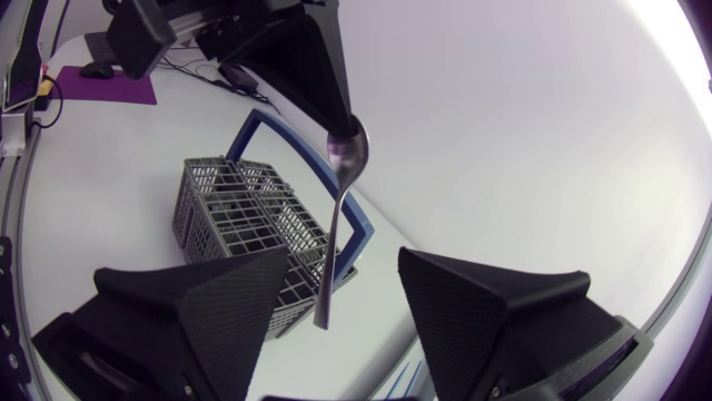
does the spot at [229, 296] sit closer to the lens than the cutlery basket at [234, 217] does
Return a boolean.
True

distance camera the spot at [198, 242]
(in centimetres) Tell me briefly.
The depth of the spot at [198, 242] is 25.4 cm.

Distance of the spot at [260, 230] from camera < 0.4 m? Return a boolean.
True

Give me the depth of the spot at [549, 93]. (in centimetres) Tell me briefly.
From where the picture was taken, the spot at [549, 93] is about 51.7 cm away.

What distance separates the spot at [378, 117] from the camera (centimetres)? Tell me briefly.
The camera sees the spot at [378, 117] at a depth of 80.9 cm.

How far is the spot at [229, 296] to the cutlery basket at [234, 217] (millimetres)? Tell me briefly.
The distance from the spot at [229, 296] to the cutlery basket at [234, 217] is 216 mm.

